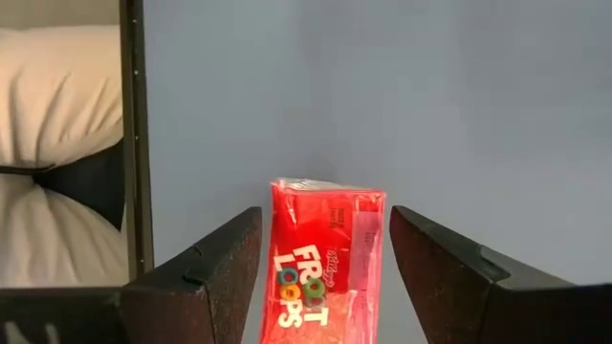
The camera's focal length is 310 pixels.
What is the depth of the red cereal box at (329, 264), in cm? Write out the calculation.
Real size ≈ 4.0 cm
Endpoints: (268, 260), (380, 268)
Size in pixels = √((380 - 268)² + (268 - 260)²) = 112 px
Depth = focal length × real size / size in pixels = 310 × 4.0 / 112 = 11.1 cm
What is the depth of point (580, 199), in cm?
22.7
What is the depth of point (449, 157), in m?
0.233
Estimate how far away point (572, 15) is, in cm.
23.6
